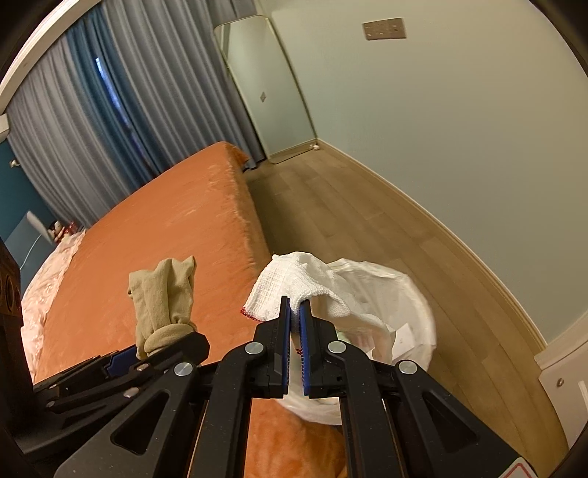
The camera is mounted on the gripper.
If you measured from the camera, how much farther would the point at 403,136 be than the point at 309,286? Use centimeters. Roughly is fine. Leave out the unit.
78
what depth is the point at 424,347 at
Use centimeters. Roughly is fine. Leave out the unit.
25
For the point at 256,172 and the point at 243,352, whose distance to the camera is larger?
point at 256,172
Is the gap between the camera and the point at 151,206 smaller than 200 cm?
yes
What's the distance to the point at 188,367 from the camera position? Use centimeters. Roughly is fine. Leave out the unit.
7
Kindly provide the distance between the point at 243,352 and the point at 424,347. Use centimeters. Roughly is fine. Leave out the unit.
28
